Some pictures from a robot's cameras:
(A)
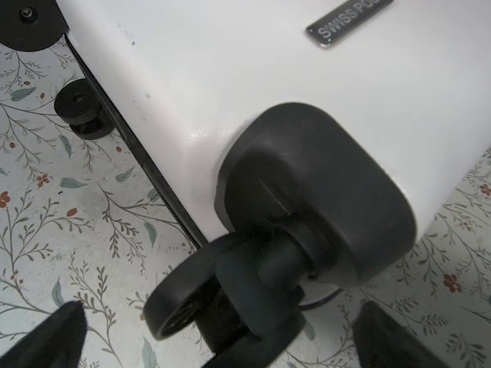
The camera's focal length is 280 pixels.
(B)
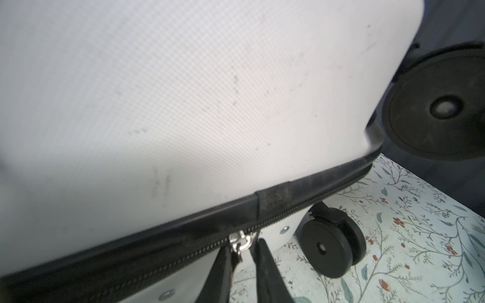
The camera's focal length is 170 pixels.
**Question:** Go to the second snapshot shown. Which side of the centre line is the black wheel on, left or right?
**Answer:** Right

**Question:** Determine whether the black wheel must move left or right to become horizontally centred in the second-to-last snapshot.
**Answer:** Right

